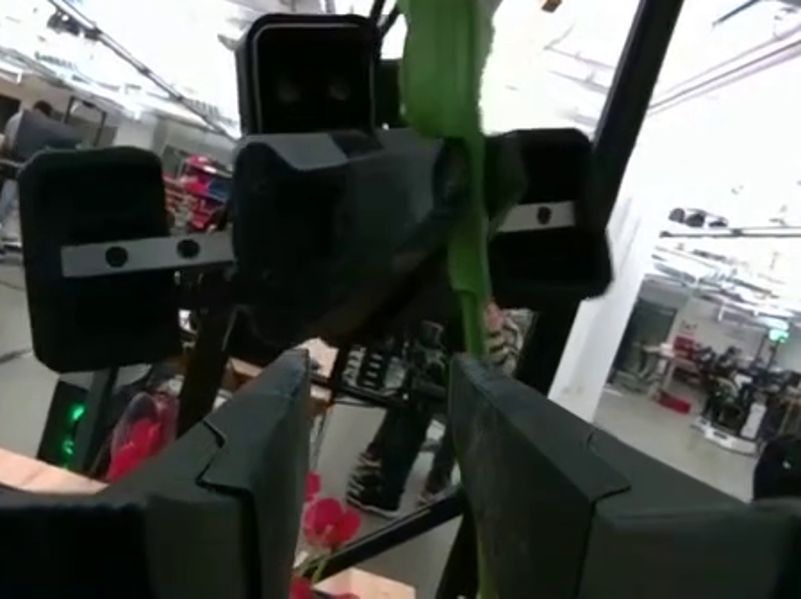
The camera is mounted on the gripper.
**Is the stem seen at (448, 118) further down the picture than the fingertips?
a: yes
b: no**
b

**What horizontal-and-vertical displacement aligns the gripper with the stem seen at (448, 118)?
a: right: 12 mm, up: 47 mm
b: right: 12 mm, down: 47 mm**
a

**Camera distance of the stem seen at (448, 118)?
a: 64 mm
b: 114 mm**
b

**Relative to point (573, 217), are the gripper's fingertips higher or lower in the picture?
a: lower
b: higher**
a

